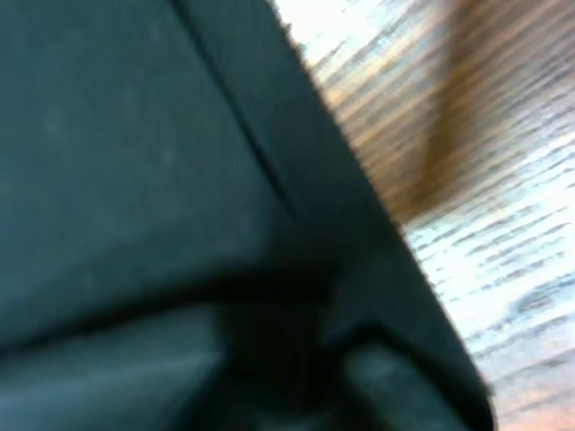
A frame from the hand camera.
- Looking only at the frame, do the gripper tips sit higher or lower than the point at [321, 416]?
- higher
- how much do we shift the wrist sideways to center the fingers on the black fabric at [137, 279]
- left 4.1 centimeters
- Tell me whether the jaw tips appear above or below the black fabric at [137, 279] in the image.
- below
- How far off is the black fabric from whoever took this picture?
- about 12.7 centimeters
